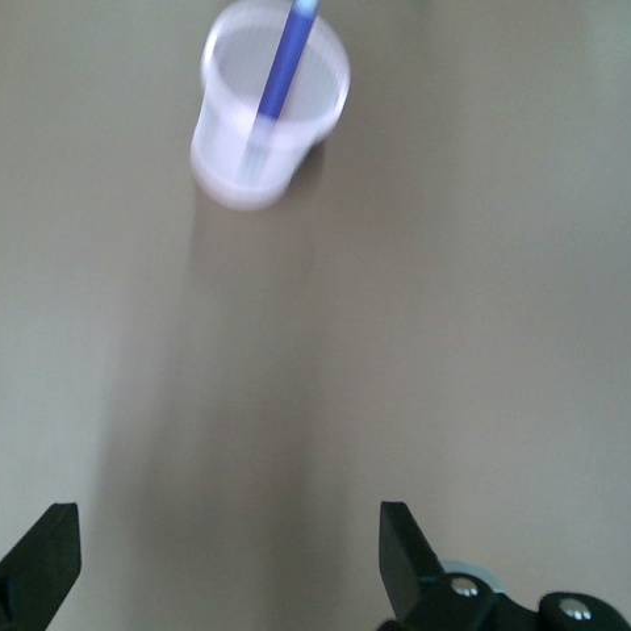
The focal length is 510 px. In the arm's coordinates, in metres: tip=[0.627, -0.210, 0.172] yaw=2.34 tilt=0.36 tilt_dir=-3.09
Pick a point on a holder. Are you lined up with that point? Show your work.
Holder: at (234, 164)
Where the gripper would land: (183, 464)
Gap right in the image ≈ 0.029 m
Gap up in the image ≈ 0.195 m
Image right, in the arm's axes = (cos(yaw), sin(yaw)) = (cos(2.34), sin(2.34)) = (-0.696, 0.718)
Image up, in the arm's axes = (-sin(yaw), cos(yaw)) = (-0.718, -0.696)
Move = gap right × image right + gap up × image up = 0.029 × (-0.696, 0.718) + 0.195 × (-0.718, -0.696) = (-0.160, -0.115) m
Target = tip + move = (0.627, -0.210) + (-0.160, -0.115) = (0.467, -0.325) m
Length of the move = √((-0.160)² + (-0.115)²) = 0.197 m
Lined up (within 0.02 m)? 0.197 ≥ 0.02, so no
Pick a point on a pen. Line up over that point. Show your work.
Pen: at (281, 66)
Where the gripper would land: (183, 464)
Gap right in the image ≈ 0.040 m
Gap up in the image ≈ 0.216 m
Image right, in the arm's axes = (cos(yaw), sin(yaw)) = (cos(2.34), sin(2.34)) = (-0.696, 0.718)
Image up, in the arm's axes = (-sin(yaw), cos(yaw)) = (-0.718, -0.696)
Move = gap right × image right + gap up × image up = 0.040 × (-0.696, 0.718) + 0.216 × (-0.718, -0.696) = (-0.183, -0.122) m
Target = tip + move = (0.627, -0.210) + (-0.183, -0.122) = (0.444, -0.332) m
Length of the move = √((-0.183)² + (-0.122)²) = 0.220 m
Lined up before the move (within 0.02 m)? 0.220 ≥ 0.02, so no
